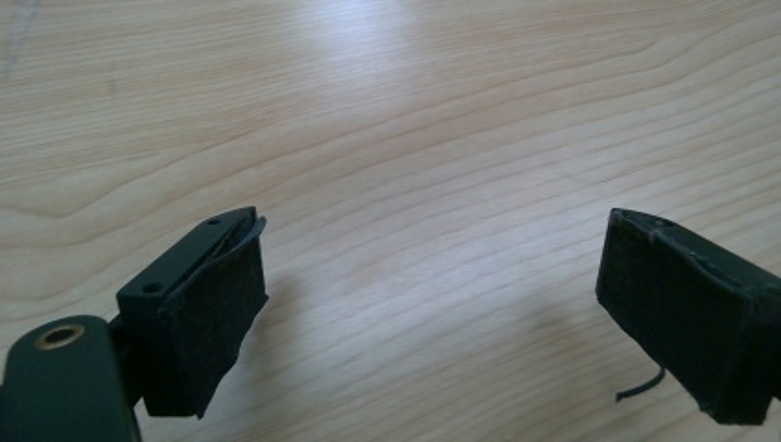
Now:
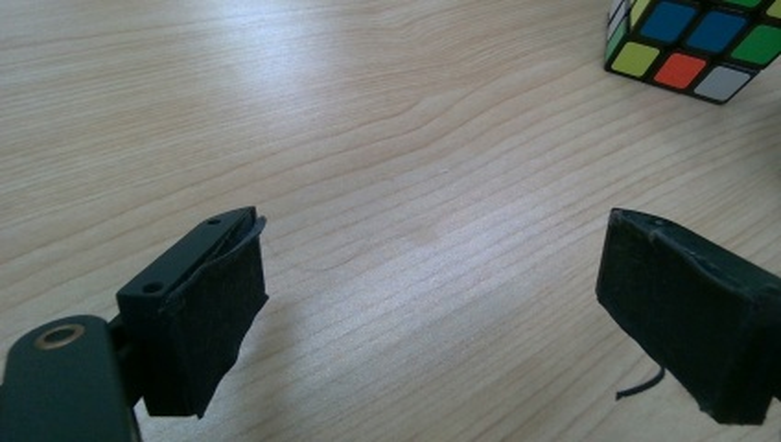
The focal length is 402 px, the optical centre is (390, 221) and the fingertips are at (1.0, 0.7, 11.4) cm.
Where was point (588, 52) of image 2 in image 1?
out of view
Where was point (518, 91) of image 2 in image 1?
[760, 36]
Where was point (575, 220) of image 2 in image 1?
out of view
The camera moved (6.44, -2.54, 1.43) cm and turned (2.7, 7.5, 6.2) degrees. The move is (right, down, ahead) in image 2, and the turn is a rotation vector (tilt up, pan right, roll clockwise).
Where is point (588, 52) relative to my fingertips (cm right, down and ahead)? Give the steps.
In image 1: out of view, so can't triangulate
Estimated depth ≈ 19.3 cm
Right of the camera = (x - centre x) × depth / focal length = (588 - 390) × 19.3 / 402 = 9.5 cm
Down from the camera = (y - centre y) × depth / focal length = (52 - 221) × 19.3 / 402 = -8.1 cm
From the fingertips = (right, down, depth) - fingertips = (9.5, -8.1, 19.3) - (1.0, 0.7, 11.4) = (8.5, -8.8, 7.9) cm
Is that point where the fingertips would close? no
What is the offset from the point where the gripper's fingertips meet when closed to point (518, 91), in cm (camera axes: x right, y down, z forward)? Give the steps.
In image 1: (760, 36)
Lens distortion: small
With the camera's turn undone = (760, 36) rotated by (-2.7, -7.5, -6.2) degrees = (649, 44)
Parallax in x = 649 - 518 = 131 px
Pixels from centre = 649 - 390 = 259 px
Depth = (focal length × move right - pixels from centre × move ahead) / parallax = (402 × 6.44 - 259 × 1.43) / 131 = (2588.88 - 370.37) / 131 = 2218.51 / 131 = 16.9 cm
Right of the camera = (x - centre x) × depth / focal length = (518 - 390) × 16.9 / 402 = 5.4 cm
Down from the camera = (y - centre y) × depth / focal length = (91 - 221) × 16.9 / 402 = -5.5 cm
From the fingertips = (right, down, depth) - fingertips = (5.4, -5.5, 16.9) - (1.0, 0.7, 11.4) = (4.4, -6.2, 5.5) cm
Is that point where the fingertips would close? no
